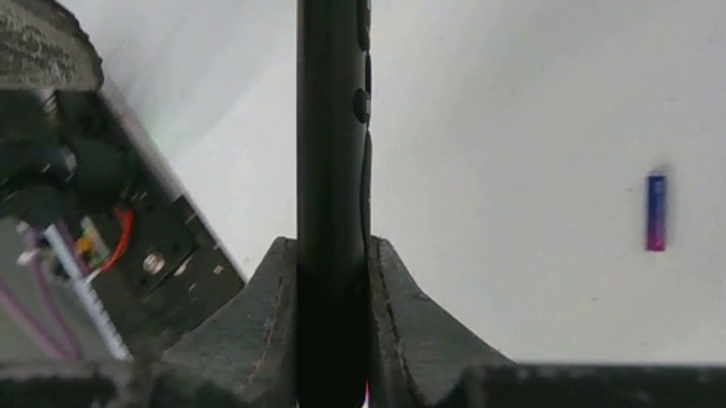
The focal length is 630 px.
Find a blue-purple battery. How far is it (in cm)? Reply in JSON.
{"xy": [654, 237], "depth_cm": 35.4}
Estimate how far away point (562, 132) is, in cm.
38.5
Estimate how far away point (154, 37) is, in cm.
52.2
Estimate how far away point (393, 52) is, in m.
0.434
